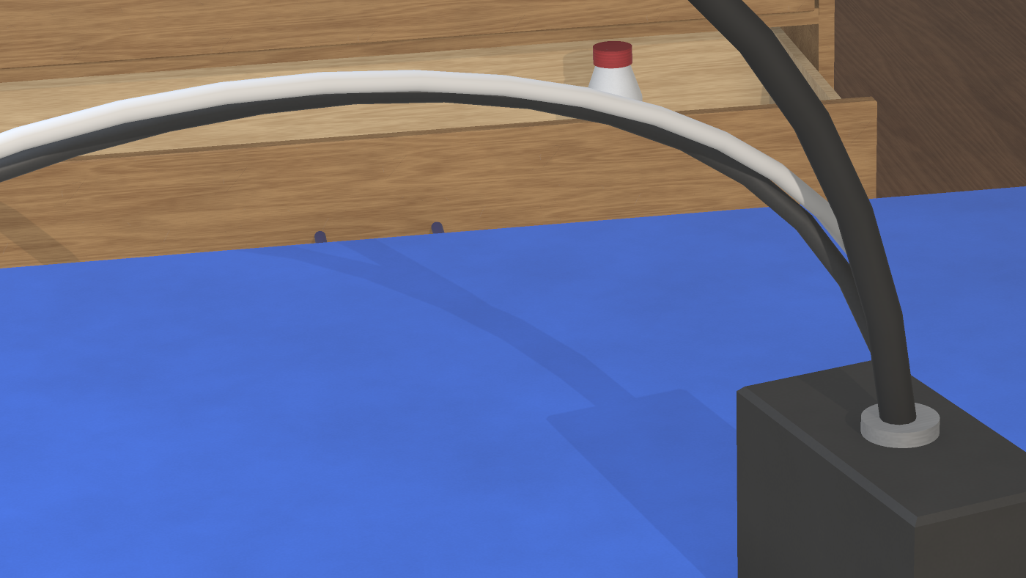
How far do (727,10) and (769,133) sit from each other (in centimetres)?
112.8

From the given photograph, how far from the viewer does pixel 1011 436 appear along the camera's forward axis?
100.6 cm

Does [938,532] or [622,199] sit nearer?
[938,532]

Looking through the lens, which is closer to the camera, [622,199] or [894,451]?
[894,451]

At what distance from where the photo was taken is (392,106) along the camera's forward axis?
2.13 m

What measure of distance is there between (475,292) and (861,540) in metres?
0.40

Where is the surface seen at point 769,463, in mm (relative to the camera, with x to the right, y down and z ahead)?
(81, 55, 844)

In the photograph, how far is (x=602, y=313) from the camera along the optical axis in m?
1.14

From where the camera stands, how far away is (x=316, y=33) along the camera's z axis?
78.21 inches

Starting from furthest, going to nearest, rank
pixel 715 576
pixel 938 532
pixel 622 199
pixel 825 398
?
pixel 622 199 > pixel 715 576 > pixel 825 398 > pixel 938 532

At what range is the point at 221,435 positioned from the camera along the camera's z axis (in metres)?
1.03

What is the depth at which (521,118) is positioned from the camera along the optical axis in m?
2.15

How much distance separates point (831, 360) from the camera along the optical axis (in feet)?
3.54

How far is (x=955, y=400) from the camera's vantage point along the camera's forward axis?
1039mm

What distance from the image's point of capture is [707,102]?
2164 mm

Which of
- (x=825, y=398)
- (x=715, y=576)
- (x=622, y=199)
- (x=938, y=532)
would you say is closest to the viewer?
(x=938, y=532)

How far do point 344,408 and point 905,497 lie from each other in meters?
0.33

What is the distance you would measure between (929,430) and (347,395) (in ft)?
1.05

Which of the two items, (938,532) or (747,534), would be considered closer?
(938,532)

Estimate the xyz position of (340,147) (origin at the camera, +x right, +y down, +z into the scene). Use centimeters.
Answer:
(-11.8, -9.6, 182.7)

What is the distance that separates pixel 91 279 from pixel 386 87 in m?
0.52

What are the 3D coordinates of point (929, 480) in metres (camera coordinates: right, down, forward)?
(0.122, 0.056, 0.786)

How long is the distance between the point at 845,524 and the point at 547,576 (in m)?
0.14
